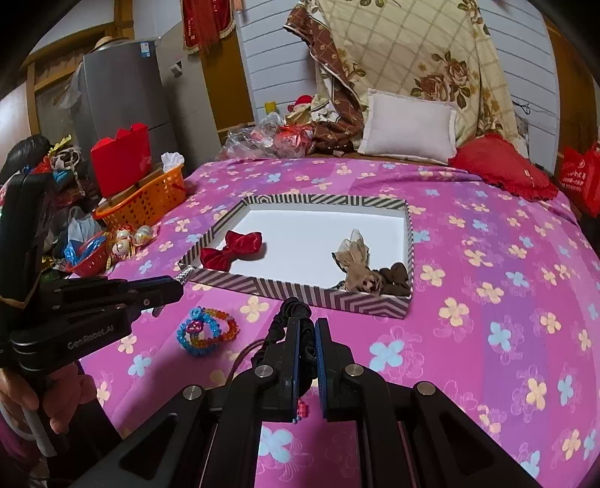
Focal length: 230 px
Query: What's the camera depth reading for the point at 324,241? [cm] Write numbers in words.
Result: thirty-seven centimetres
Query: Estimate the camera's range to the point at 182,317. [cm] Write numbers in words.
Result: twenty-nine centimetres
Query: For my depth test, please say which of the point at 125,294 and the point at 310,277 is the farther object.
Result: the point at 310,277
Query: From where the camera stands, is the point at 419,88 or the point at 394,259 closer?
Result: the point at 394,259
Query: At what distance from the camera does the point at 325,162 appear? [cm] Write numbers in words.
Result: seventy-one centimetres
